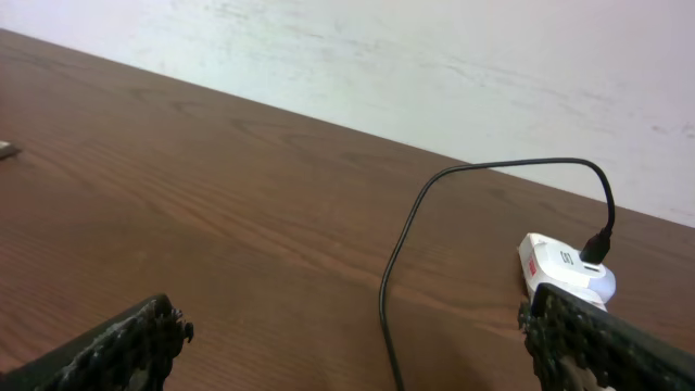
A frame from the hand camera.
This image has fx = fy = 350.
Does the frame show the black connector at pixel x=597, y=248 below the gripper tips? no
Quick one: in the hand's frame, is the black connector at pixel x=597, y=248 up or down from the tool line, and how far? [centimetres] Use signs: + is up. -10.3
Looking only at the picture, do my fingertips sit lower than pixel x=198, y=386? no
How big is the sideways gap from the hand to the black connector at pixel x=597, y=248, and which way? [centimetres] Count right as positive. 22.6
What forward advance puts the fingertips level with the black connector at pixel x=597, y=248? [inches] 7.7
